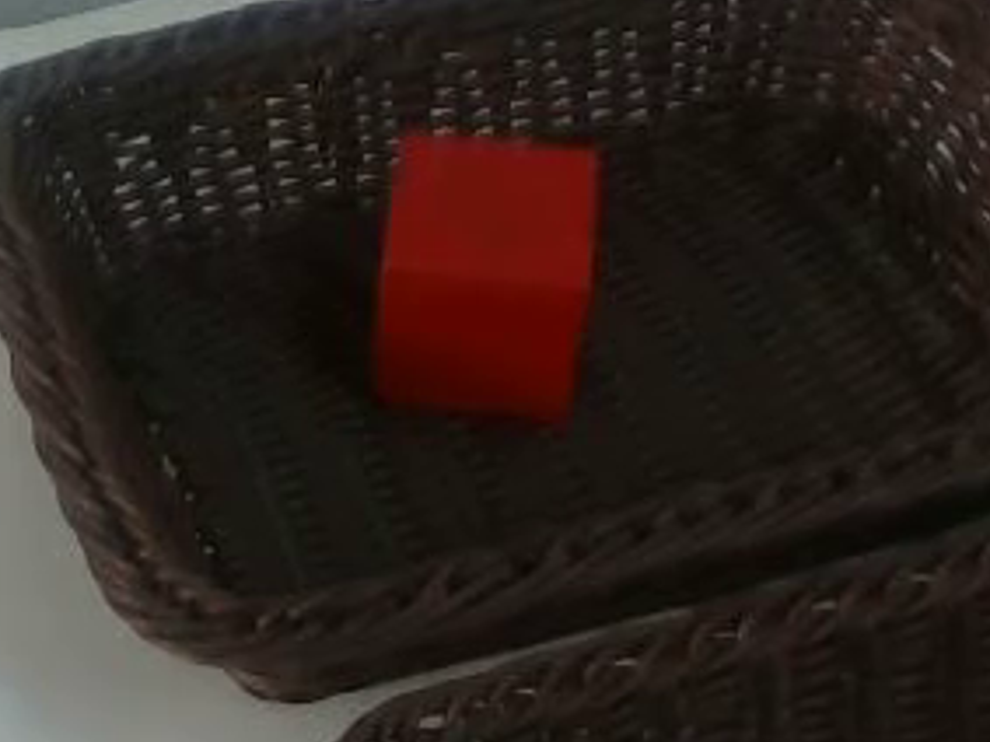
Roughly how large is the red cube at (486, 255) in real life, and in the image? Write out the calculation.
True span ≈ 6.7 cm
Opposite edges: (473, 412), (497, 140)
Apparent span = √((497 − 473)² + (412 − 140)²) = 273 px
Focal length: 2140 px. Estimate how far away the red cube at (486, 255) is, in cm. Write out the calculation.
Depth = focal length × true span ÷ apparent span = 2140 × 6.7 ÷ 273 = 52.5 cm
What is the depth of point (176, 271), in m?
0.58
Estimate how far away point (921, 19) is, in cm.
59.0
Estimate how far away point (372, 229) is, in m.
0.59
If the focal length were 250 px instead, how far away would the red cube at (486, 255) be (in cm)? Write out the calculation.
Depth = focal length × true span ÷ apparent span = 250 × 6.7 ÷ 273 = 6.1 cm
